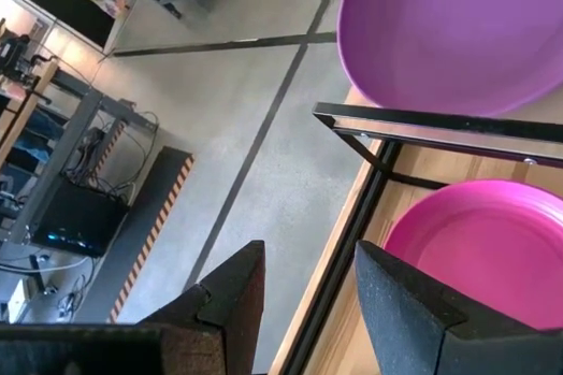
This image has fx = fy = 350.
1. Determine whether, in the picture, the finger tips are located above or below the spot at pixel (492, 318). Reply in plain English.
The finger tips appear above the spot at pixel (492, 318) in the picture.
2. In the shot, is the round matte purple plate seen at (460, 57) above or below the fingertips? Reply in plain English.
The round matte purple plate seen at (460, 57) appears above the fingertips in the shot.
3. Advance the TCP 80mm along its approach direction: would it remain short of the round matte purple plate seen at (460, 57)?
yes
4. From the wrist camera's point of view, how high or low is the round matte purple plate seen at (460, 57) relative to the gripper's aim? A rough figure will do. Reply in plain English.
You need 66mm up.
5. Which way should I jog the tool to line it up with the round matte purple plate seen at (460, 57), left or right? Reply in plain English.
Should be right.
